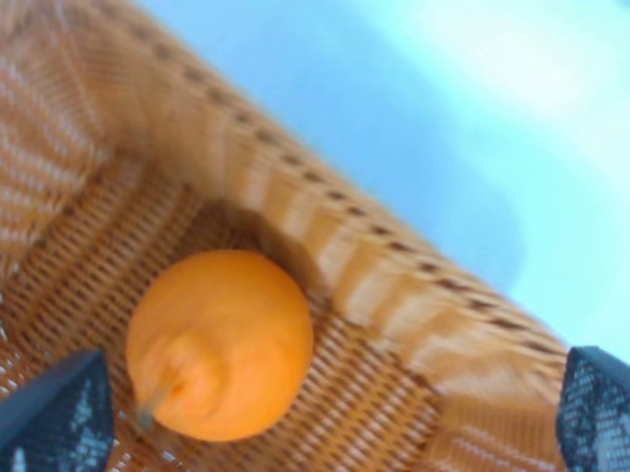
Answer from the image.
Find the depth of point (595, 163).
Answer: 32.3 cm
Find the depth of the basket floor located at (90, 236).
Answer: 30.0 cm
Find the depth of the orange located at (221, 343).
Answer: 23.7 cm
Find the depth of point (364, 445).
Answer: 29.9 cm
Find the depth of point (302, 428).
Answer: 30.0 cm
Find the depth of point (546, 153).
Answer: 32.1 cm
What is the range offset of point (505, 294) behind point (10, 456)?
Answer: 22.8 cm
